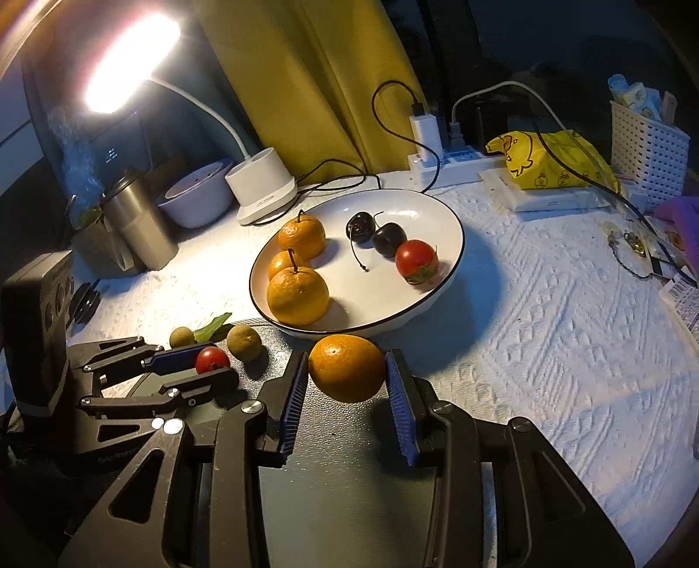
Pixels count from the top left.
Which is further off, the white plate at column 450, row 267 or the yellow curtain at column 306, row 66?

Looks like the yellow curtain.

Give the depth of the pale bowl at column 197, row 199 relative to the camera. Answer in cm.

It's roughly 36.0 cm from the lens.

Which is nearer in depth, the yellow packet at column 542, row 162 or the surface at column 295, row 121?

The yellow packet at column 542, row 162 is closest.

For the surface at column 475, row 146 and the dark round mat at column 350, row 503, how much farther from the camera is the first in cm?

Looks like 18.8 cm.

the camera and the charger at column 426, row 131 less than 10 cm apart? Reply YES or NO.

NO

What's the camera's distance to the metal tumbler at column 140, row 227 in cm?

It's roughly 31.1 cm from the lens.

